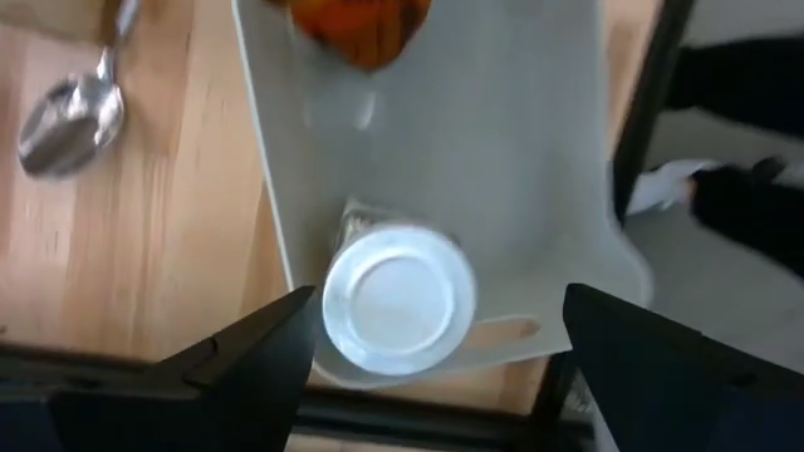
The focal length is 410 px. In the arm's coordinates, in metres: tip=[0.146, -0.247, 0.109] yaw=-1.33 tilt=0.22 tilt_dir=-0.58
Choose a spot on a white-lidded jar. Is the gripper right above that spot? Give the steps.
White-lidded jar: at (398, 299)
Spot straight below the gripper: (443, 300)
Error right in the image ≈ -0.013 m
Error up in the image ≈ 0.002 m
Image right, in the arm's axes = (cos(yaw), sin(yaw)) = (cos(-1.33), sin(-1.33)) = (0.238, -0.971)
Image up, in the arm's axes = (-sin(yaw), cos(yaw)) = (0.971, 0.238)
Move = error right * image right + error up * image up = -0.013 * (0.238, -0.971) + 0.002 * (0.971, 0.238) = (-0.001, 0.013) m
Goal = tip + move = (0.146, -0.247) + (-0.001, 0.013) = (0.145, -0.234) m
Length of the move = sqrt((-0.001)^2 + 0.013^2) = 0.013 m
Lined up (within 0.02 m)? 0.013 < 0.02, so yes
